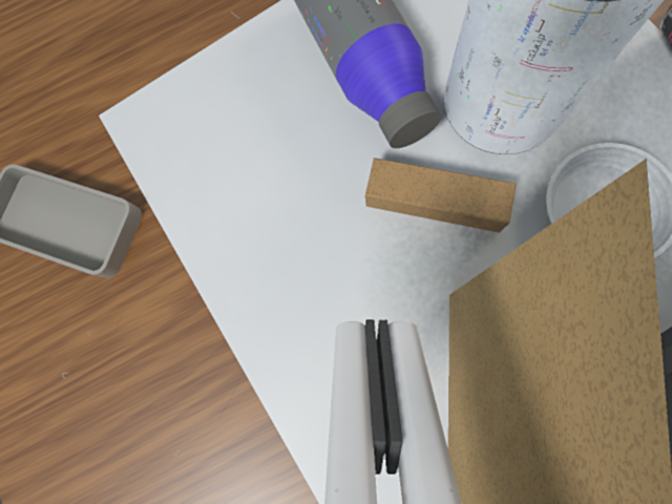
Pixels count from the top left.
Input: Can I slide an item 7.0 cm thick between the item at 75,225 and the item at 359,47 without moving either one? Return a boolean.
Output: true
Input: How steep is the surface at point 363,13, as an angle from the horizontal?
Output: around 0 degrees
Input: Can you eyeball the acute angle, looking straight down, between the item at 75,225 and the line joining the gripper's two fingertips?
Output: around 18 degrees
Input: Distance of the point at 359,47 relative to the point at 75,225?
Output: around 19.2 cm
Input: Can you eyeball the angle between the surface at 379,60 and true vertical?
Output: around 64 degrees
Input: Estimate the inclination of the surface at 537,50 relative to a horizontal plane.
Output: around 90 degrees
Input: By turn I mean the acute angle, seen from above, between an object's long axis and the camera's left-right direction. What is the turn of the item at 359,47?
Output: around 65 degrees
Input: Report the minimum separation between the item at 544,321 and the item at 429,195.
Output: around 3.5 cm
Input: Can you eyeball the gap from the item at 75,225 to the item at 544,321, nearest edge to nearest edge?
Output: around 18.2 cm
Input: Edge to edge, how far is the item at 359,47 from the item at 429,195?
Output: around 0.8 cm
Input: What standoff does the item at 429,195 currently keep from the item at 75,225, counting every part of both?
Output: around 13.2 cm
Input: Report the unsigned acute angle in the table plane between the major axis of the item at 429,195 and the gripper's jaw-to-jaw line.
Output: around 13 degrees
